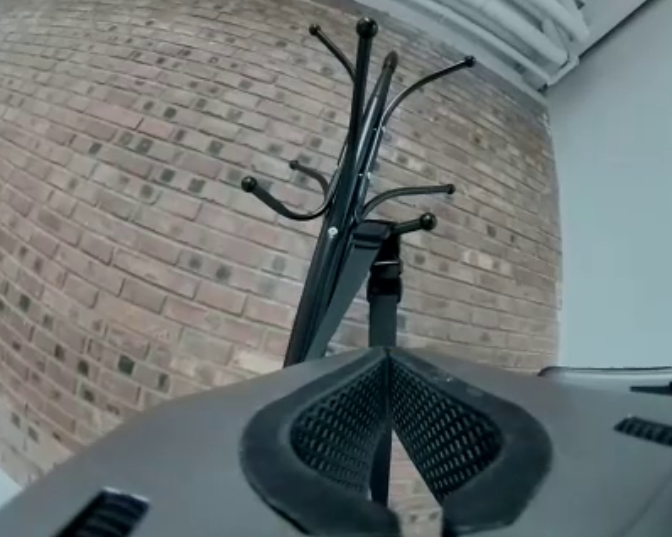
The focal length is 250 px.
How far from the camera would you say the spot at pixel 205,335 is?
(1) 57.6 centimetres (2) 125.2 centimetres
(1) 57.6 centimetres

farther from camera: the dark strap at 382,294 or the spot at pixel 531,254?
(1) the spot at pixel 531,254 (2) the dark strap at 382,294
(1) the spot at pixel 531,254

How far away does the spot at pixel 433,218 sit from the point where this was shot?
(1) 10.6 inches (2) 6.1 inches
(1) 10.6 inches

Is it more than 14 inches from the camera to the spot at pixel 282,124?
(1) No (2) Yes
(2) Yes

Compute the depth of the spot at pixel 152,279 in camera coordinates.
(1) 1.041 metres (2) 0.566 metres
(2) 0.566 metres

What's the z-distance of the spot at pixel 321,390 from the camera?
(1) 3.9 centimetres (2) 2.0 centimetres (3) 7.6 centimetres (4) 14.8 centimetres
(3) 7.6 centimetres

